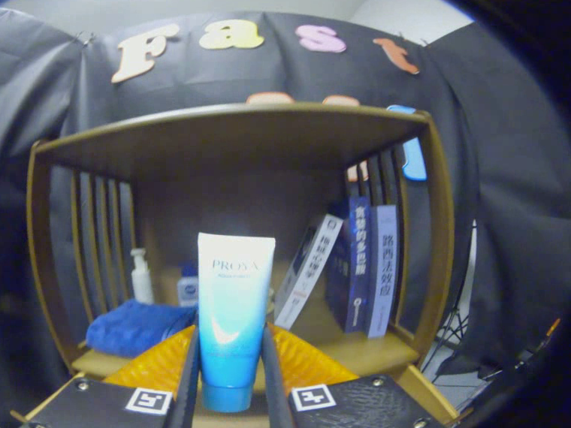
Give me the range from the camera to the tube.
~10.8 cm.

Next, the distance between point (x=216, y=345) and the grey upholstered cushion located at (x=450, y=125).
There isn't a grey upholstered cushion in this view.

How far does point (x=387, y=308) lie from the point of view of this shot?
~35.6 cm.

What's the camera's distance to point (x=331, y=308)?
~49.5 cm.

